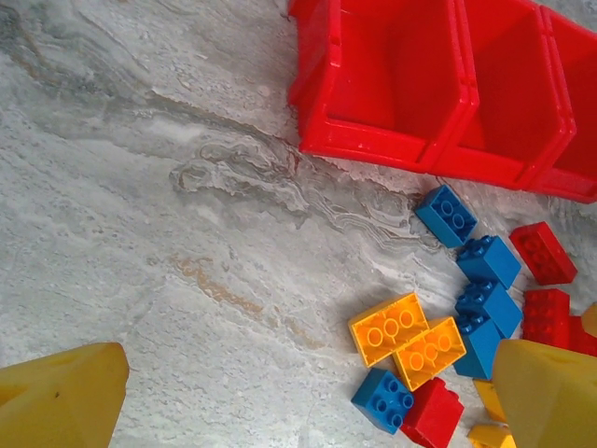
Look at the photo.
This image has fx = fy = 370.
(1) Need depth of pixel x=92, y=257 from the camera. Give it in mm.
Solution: 221 mm.
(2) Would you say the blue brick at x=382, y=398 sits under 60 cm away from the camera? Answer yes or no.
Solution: Yes
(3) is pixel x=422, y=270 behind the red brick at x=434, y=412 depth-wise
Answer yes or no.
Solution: Yes
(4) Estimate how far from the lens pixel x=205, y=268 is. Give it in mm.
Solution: Around 247 mm.
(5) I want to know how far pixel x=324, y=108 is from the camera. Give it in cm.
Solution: I'd estimate 24.6 cm.
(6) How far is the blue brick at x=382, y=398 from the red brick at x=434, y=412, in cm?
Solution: Roughly 3.9 cm.
